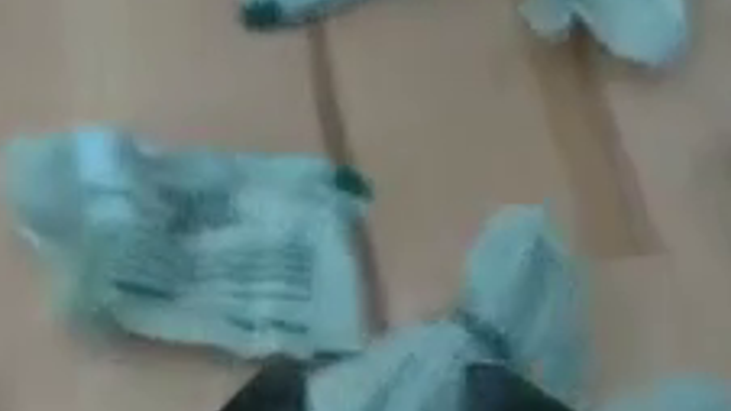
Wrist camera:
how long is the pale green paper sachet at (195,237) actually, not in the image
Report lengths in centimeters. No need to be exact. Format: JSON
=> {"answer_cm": 5}
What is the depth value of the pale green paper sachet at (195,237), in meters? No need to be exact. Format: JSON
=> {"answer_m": 0.15}
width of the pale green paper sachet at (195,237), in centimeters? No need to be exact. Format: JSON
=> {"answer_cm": 3}
